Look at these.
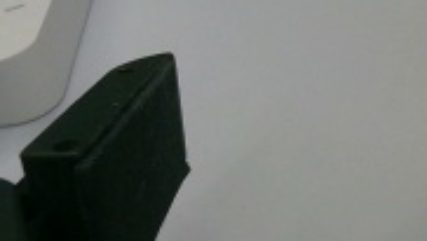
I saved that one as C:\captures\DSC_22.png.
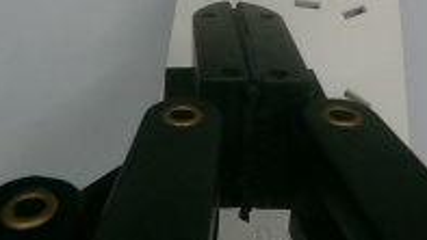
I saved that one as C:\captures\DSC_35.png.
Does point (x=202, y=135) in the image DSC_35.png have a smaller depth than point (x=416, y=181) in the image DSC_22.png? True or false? true
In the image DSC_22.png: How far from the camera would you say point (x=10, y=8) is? 23.3cm
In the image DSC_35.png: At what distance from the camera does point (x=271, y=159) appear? 8.7cm
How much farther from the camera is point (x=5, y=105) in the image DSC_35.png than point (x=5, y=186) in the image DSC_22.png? 7.3cm
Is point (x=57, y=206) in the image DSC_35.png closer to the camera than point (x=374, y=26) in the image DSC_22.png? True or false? true
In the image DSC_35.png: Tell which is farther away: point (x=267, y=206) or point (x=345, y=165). point (x=267, y=206)
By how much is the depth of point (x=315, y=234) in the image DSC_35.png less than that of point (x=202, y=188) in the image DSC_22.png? 10.9cm
